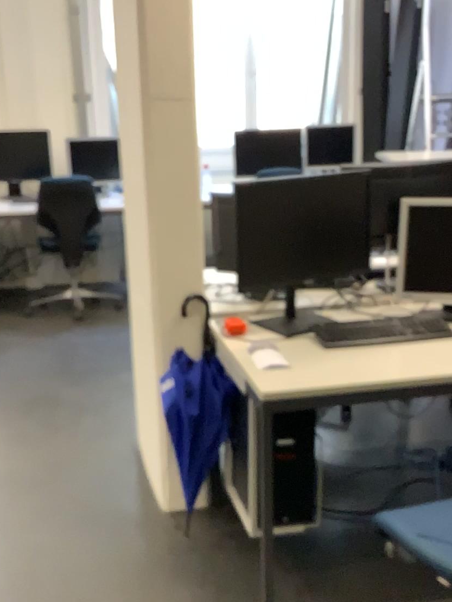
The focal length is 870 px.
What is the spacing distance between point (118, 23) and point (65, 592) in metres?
1.84

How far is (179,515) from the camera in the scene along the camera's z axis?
3.23m

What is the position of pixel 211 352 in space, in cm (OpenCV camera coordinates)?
(-5, 18, 300)

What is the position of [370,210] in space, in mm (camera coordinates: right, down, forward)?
(542, -339, 3300)

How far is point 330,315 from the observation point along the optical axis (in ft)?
9.96

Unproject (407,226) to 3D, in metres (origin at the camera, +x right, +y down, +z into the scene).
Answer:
(0.64, -0.26, 3.09)

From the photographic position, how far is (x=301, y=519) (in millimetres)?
2781

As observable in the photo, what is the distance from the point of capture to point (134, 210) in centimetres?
301

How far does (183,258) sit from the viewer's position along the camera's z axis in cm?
306

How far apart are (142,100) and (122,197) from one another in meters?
0.34

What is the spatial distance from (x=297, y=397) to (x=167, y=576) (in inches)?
32.4

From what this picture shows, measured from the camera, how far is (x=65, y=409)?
434 centimetres

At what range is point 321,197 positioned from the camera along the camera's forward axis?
2.99 meters

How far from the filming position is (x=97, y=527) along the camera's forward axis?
315 centimetres

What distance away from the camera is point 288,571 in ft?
9.23
